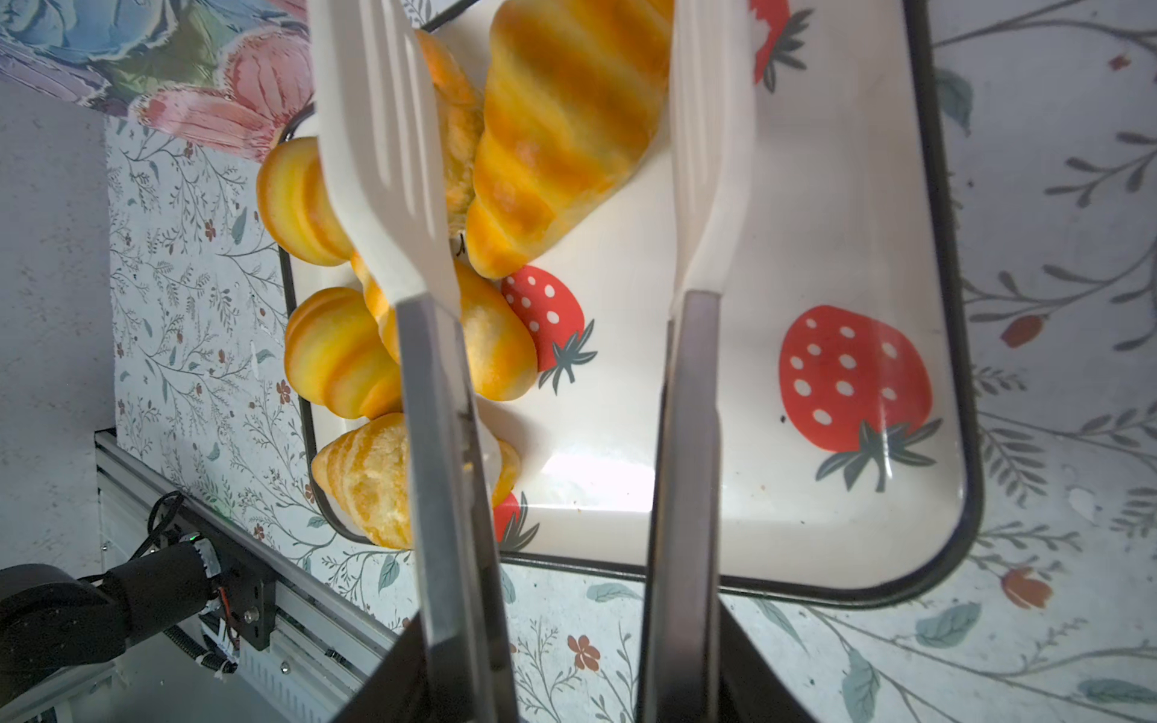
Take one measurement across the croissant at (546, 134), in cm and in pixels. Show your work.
True span: about 6.6 cm
Opposite edges: (485, 127), (647, 147)
Span in pixels = sqrt((647 - 485)^2 + (147 - 127)^2) = 163 px
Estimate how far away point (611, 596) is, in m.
0.20
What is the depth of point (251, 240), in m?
0.33
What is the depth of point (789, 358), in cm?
15.7
